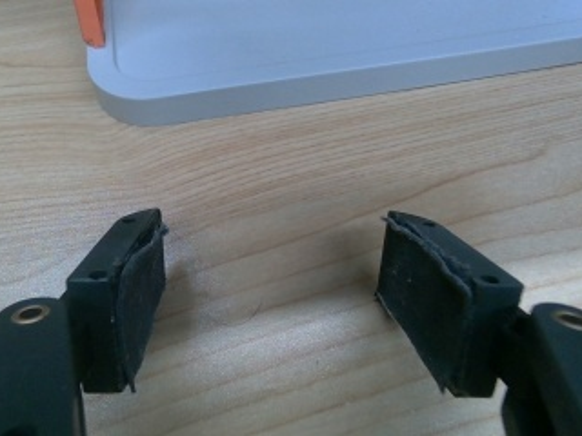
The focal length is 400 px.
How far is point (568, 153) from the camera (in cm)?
13.1
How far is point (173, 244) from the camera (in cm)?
11.4
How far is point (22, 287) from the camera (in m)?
0.108
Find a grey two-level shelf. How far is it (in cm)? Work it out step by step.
Pixel: (348, 44)
Edge pixels: (88, 62), (577, 62)
Apparent size = 577 - 88 = 489 px
Actual size ~ 18.4 cm
Depth = focal length * actual size / apparent size = 400 * 18.4 / 489 = 15.1 cm
